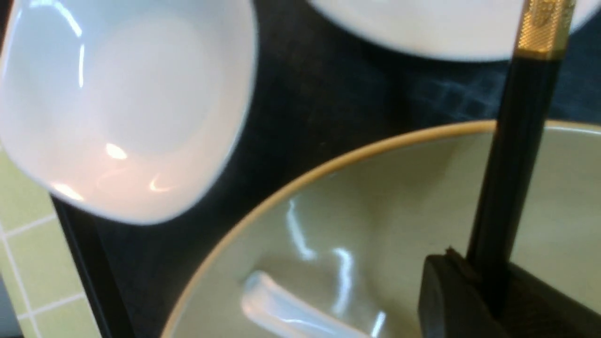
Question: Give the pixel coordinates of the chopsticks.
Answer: (514, 165)

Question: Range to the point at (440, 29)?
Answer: Roughly 0.171 m from the viewpoint.

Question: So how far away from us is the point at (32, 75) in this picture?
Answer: It's roughly 0.232 m from the lens.

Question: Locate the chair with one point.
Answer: No chair in view, so I can't say.

